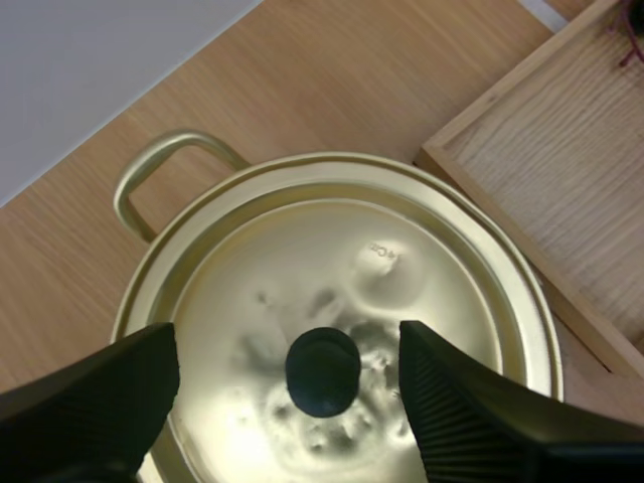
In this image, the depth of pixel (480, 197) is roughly 20.6 cm.
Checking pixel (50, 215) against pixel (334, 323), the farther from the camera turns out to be pixel (50, 215).
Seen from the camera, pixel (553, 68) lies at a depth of 23.0 cm.
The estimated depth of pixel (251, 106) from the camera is 24.4 cm.
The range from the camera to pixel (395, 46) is 24.6 cm.
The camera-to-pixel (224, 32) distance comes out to 25.3 cm.
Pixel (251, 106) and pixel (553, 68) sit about 18.4 cm from each other.
